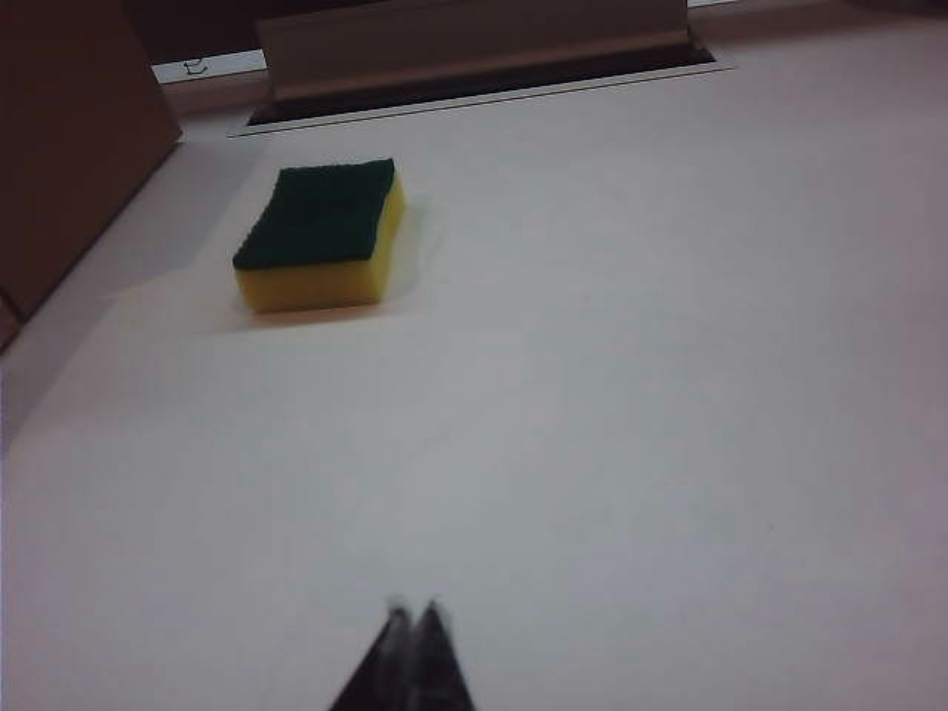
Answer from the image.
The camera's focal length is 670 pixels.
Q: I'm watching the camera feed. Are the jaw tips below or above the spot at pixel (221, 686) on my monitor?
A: above
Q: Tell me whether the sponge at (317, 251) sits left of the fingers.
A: yes
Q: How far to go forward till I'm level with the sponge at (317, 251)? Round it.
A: 25 centimetres
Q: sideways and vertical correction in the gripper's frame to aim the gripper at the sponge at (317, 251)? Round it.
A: left 8 centimetres and down 5 centimetres
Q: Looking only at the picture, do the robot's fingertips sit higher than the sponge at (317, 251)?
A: no
